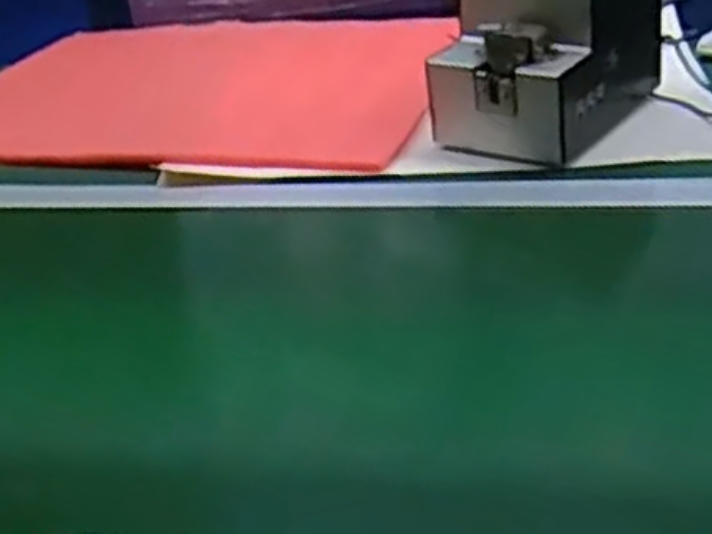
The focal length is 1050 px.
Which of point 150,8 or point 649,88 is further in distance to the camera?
point 150,8

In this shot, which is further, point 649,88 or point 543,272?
point 543,272

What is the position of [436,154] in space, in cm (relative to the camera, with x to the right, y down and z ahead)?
(6.8, -9.5, 88.2)

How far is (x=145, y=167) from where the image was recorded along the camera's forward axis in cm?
90.2

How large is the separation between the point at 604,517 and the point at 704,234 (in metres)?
0.357

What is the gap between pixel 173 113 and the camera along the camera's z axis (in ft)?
3.649

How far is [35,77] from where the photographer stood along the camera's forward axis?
46.55 inches

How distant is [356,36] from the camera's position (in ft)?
3.906

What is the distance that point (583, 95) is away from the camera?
0.841 m

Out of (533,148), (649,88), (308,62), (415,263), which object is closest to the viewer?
(533,148)

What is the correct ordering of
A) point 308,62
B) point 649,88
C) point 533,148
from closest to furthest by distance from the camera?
point 533,148 < point 649,88 < point 308,62

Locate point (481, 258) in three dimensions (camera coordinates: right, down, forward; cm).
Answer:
(15.3, -1.1, 127.8)

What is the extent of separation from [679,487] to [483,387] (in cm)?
25.5

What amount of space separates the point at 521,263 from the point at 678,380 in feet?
0.742

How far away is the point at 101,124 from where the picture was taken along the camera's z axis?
3.581 feet

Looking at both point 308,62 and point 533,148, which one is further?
point 308,62

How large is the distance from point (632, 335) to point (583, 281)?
0.273 feet

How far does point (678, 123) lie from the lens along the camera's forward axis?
0.877m

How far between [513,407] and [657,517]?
0.209 metres

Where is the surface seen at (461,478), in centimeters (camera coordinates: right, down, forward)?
(13.1, 26.3, 131.1)

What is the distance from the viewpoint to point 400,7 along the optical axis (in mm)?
1215

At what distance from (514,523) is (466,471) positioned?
0.279 ft

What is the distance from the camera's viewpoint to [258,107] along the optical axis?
3.599ft
